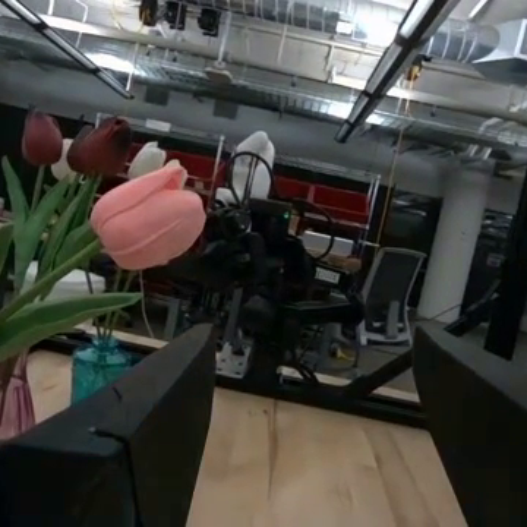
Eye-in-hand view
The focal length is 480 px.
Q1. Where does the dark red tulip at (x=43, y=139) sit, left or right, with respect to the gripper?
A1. left

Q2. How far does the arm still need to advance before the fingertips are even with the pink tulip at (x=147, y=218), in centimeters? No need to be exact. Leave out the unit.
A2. 9

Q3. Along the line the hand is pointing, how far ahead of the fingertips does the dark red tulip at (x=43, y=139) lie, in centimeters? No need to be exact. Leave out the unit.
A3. 32

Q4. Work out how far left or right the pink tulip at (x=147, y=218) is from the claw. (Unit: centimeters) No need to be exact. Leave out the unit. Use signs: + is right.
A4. -6

